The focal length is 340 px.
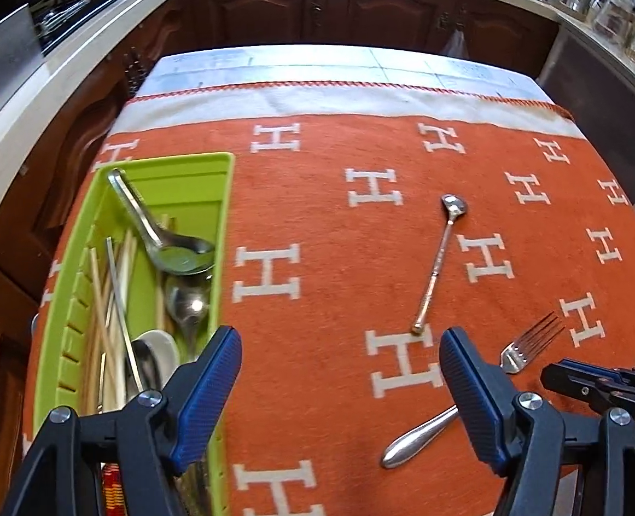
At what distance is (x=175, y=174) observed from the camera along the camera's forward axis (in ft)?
0.79

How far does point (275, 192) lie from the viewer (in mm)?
275

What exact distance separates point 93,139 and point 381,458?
486 millimetres

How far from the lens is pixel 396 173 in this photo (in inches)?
11.60

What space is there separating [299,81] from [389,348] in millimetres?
326

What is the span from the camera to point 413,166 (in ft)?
0.99

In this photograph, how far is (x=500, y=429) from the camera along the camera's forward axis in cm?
6.7

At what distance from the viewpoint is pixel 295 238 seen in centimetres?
25.2

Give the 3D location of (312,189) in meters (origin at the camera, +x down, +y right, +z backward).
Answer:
(-0.058, -0.004, -0.279)

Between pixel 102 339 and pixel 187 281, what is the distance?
0.07m

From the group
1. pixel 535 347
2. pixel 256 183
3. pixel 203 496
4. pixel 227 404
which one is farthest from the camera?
pixel 256 183

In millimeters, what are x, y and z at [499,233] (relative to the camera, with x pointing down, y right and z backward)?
(-20, 159, -265)

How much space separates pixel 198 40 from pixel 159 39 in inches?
10.93

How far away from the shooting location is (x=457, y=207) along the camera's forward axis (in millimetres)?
272

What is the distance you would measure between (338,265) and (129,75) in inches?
18.99

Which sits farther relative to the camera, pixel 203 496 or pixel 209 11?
pixel 209 11

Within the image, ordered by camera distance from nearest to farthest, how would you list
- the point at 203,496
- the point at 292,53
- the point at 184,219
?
the point at 203,496 < the point at 184,219 < the point at 292,53

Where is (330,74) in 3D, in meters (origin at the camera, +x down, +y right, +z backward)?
(-0.241, 0.015, -0.396)

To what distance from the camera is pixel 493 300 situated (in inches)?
9.06

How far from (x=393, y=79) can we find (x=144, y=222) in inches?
14.24

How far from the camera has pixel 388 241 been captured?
25.5 cm

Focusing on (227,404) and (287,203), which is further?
(287,203)
